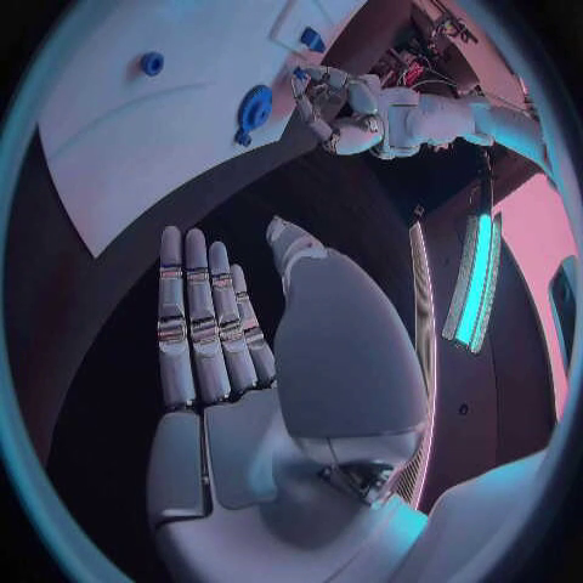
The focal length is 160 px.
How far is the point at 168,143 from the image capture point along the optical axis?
111 millimetres

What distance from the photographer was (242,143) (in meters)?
0.202

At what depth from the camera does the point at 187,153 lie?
0.472ft

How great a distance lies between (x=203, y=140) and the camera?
150 mm

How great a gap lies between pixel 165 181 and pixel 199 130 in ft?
0.201

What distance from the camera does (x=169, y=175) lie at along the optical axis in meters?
0.141

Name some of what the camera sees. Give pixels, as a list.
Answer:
- wheel (256, 107)

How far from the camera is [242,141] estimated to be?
19.9 centimetres

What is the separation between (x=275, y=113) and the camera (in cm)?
22.7

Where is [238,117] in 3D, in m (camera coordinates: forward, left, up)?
(0.168, 0.067, 0.191)

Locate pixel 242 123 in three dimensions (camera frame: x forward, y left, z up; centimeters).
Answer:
(17.4, 6.2, 18.6)

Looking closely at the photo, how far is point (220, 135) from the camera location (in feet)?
0.552
